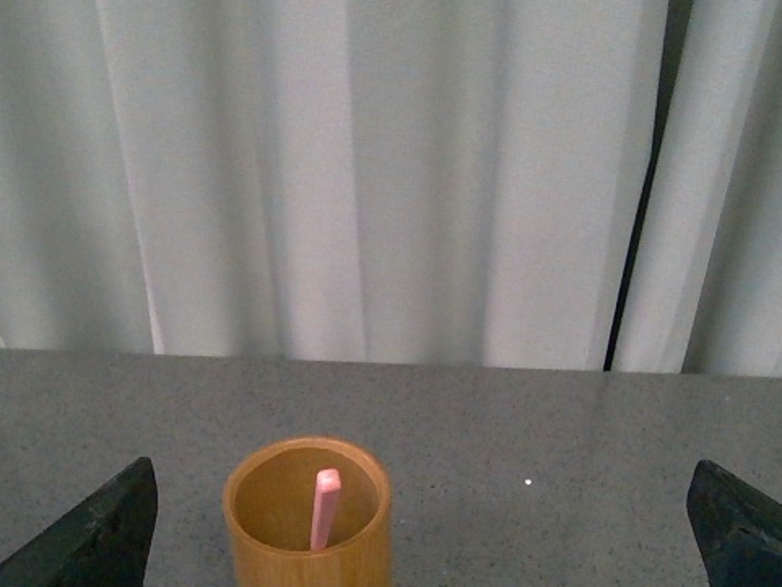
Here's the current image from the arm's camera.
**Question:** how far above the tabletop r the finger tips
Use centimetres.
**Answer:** I'd estimate 27.6 cm.

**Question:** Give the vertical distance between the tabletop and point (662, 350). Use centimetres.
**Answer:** It's 2.6 cm up.

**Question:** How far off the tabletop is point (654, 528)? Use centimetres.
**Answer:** Its height is 0.0 cm.

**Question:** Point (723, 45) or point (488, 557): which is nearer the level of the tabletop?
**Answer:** Point (488, 557) is lower.

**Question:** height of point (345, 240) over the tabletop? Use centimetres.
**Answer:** It's 13.3 cm up.

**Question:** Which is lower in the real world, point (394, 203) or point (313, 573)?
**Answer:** It's point (313, 573).

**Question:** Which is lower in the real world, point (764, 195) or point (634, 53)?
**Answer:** Point (764, 195) is lower.

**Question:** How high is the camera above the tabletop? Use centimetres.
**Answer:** The camera is at 34.5 cm.

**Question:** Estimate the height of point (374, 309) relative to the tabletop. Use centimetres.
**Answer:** It's 6.0 cm up.

